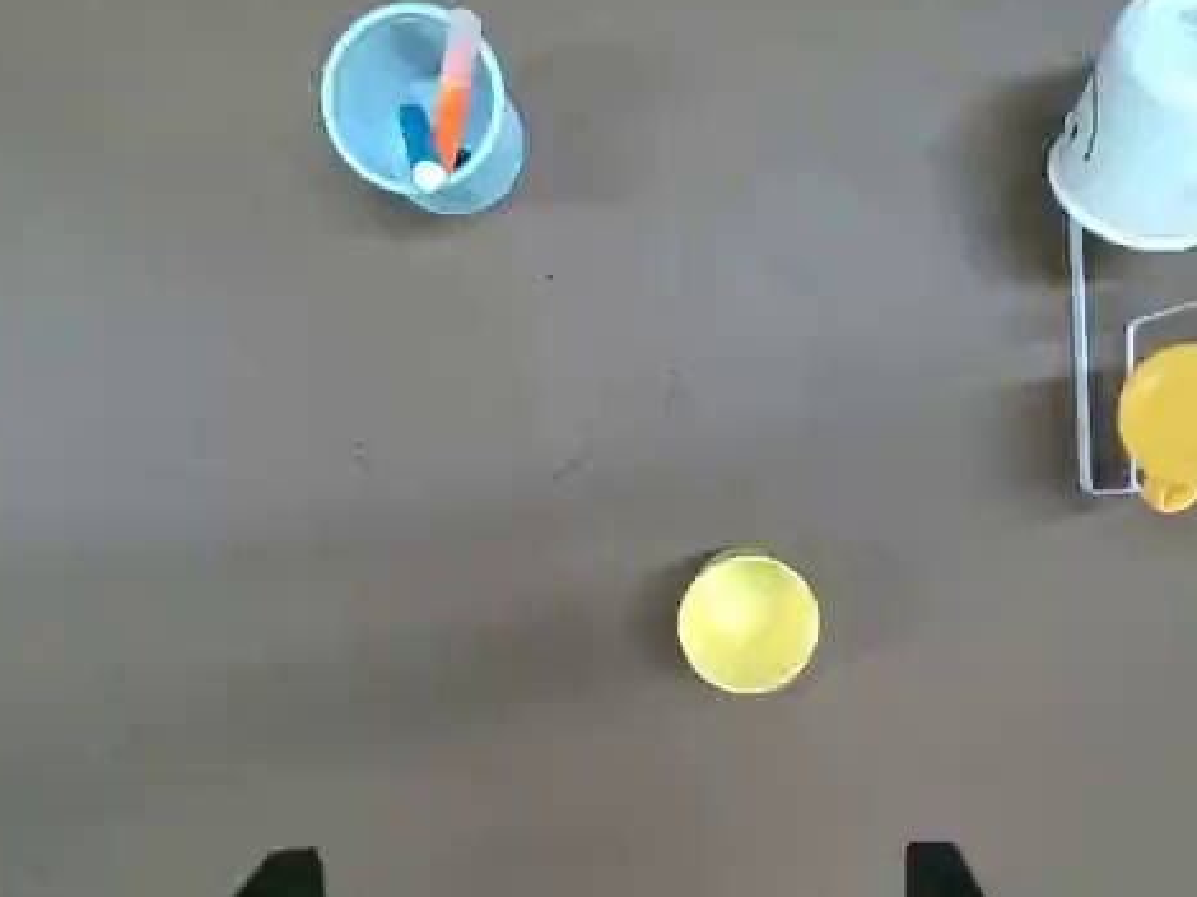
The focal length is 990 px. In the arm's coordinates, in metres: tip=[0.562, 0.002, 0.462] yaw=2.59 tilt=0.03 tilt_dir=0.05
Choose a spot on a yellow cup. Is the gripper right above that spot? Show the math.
Yellow cup: at (747, 620)
Spot straight below the gripper: (682, 496)
Gap right in the picture ≈ 0.037 m
Gap up in the picture ≈ -0.060 m
Picture right, in the arm's axes = (cos(yaw), sin(yaw)) = (cos(2.59), sin(2.59)) = (-0.852, 0.524)
Picture up, in the arm's axes = (-sin(yaw), cos(yaw)) = (-0.524, -0.852)
Move = gap right × picture right + gap up × picture up = 0.037 × (-0.852, 0.524) + (-0.060) × (-0.524, -0.852) = (0.000, 0.071) m
Target = tip + move = (0.562, 0.002) + (0.000, 0.071) = (0.562, 0.073) m
Length of the move = √(0.000² + 0.071²) = 0.071 m
Lined up (within 0.02 m)? 0.071 ≥ 0.02, so no
